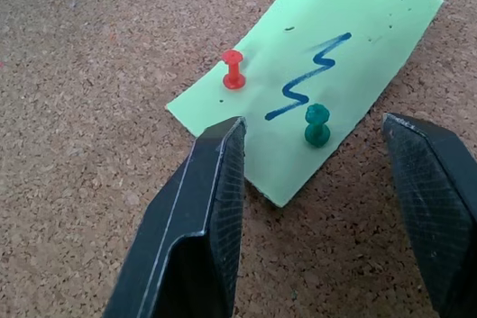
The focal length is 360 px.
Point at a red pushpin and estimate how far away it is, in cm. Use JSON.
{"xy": [233, 80], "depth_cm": 12.0}
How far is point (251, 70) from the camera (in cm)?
12.4
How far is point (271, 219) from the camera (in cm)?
9.9
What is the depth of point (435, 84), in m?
0.114
